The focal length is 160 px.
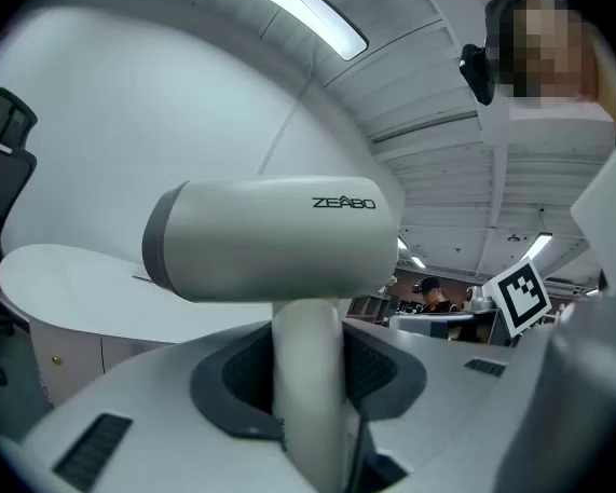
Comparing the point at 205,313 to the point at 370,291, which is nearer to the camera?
the point at 370,291

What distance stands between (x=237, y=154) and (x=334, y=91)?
1145mm

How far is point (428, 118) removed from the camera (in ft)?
3.341

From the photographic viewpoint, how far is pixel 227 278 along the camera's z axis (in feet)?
0.268

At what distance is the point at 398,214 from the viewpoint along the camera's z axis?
1.992 meters

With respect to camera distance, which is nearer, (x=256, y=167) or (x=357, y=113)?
(x=256, y=167)

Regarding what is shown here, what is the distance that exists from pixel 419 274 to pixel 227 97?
5471 mm

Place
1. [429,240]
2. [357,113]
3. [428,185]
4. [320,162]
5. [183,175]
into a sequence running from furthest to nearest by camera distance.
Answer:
[429,240]
[428,185]
[357,113]
[320,162]
[183,175]

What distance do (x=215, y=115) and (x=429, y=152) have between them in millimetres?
1979

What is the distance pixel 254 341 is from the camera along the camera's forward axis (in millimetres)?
78

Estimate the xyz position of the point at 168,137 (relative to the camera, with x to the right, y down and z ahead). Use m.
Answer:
(-0.706, -0.552, 0.568)

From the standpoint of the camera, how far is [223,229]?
3.09 inches

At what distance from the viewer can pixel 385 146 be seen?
4.786ft

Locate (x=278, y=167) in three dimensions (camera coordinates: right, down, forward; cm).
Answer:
(-18.4, -50.3, 96.1)

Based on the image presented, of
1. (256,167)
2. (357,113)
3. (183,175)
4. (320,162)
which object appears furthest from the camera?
(357,113)

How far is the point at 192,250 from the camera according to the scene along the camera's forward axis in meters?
0.077

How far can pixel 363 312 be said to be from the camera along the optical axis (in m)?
1.417

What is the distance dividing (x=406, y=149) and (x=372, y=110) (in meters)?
0.492

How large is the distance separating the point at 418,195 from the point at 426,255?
8.121 feet

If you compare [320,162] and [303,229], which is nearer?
[303,229]

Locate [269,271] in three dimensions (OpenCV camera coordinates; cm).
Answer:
(-2.0, 1.3, 8.3)

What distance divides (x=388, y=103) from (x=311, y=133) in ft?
2.658

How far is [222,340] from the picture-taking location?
0.074 meters
